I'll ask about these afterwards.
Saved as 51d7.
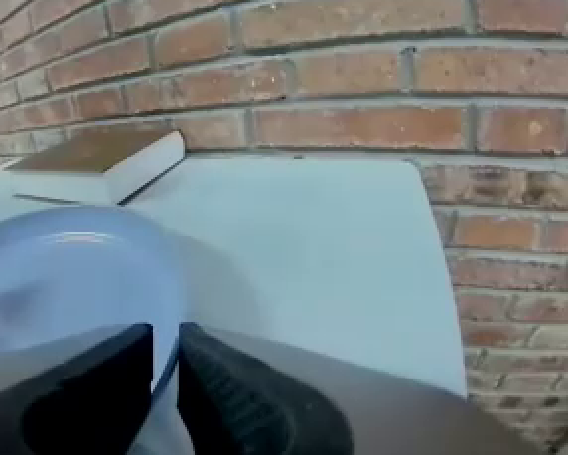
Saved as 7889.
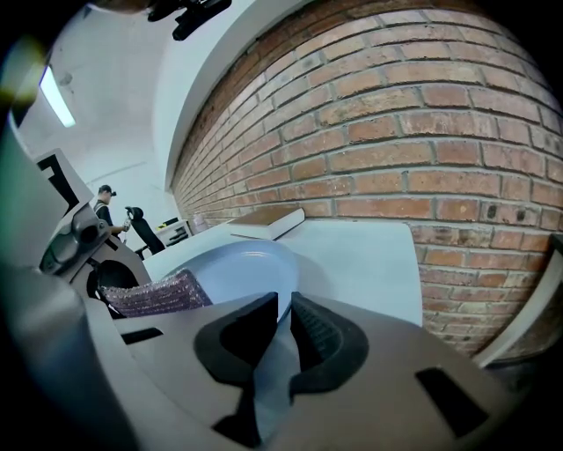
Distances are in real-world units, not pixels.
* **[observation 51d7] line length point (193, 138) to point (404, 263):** 30.1 cm
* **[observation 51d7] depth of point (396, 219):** 24.7 cm
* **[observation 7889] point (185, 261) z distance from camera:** 33.2 cm
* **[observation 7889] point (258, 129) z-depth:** 41.2 cm
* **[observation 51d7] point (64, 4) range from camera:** 29.3 cm
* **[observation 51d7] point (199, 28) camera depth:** 30.0 cm
